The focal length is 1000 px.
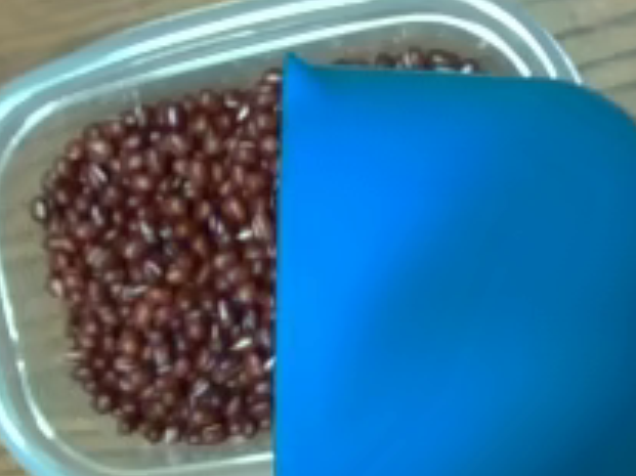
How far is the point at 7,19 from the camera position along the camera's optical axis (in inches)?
12.79

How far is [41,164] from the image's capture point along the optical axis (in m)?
0.267

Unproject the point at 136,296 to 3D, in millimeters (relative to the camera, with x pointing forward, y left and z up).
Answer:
(270, 49, -16)

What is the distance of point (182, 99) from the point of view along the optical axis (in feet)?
0.874

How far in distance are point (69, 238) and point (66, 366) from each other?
35 mm

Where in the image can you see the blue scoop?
[490,391]

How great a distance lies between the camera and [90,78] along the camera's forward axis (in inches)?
9.71

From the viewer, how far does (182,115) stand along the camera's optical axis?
266 mm

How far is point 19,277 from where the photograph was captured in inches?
10.36

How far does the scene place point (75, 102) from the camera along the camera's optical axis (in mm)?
253

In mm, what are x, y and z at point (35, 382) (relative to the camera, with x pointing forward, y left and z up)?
(258, 74, -38)

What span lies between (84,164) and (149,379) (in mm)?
60

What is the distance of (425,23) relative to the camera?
0.241 metres

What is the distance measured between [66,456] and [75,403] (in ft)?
0.071
